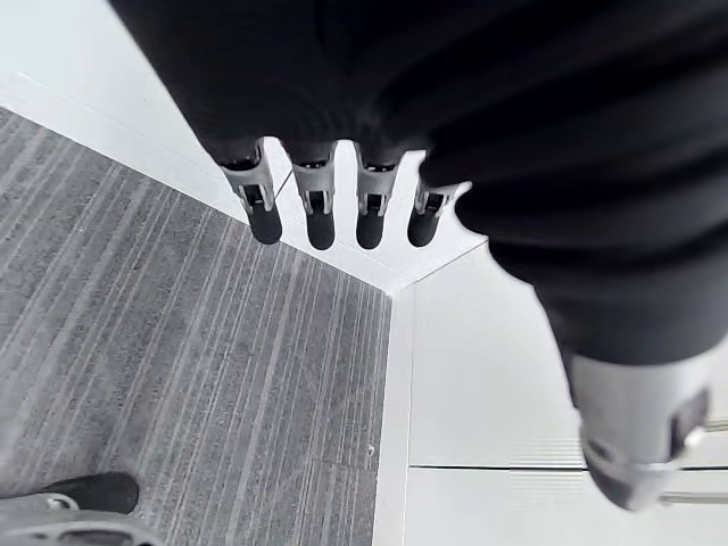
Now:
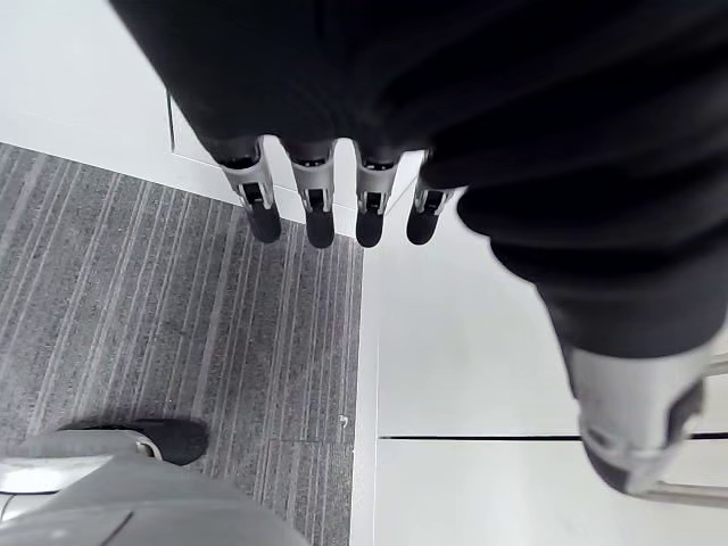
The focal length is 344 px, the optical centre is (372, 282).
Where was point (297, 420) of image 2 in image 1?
[335, 444]
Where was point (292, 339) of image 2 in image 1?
[335, 371]
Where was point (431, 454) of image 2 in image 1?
[476, 477]
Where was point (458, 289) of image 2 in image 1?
[504, 349]
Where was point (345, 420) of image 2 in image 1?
[372, 449]
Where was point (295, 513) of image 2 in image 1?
[329, 529]
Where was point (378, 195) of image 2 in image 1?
on the gripper
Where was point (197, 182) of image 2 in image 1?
hidden
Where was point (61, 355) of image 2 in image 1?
[151, 361]
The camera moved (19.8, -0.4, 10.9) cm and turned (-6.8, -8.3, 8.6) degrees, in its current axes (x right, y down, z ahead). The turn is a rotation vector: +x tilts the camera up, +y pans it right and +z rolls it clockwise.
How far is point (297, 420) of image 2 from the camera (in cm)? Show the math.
Same point in image 1: (335, 444)
Lens distortion: small
Without the rotation = (335, 444) rotated by (6.8, 8.3, -8.6) degrees = (406, 396)
Shift in x = 406 - 297 = 109 px
Pixels from centre = 406 - 372 = 34 px
Depth = (focal length * move right - pixels from centre * move ahead) / shift = (344 * 19.8 - 34 * 10.9) / 109 = (6811.2 - 370.6) / 109 = 6440.6 / 109 = 59.1 cm
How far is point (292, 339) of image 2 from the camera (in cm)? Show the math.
Same point in image 1: (335, 371)
Lens distortion: small
Without the rotation = (335, 371) rotated by (6.8, 8.3, -8.6) degrees = (395, 329)
Shift in x = 395 - 292 = 103 px
Pixels from centre = 395 - 372 = 23 px
Depth = (focal length * move right - pixels from centre * move ahead) / shift = (344 * 19.8 - 23 * 10.9) / 103 = (6811.2 - 250.7) / 103 = 6560.5 / 103 = 63.7 cm
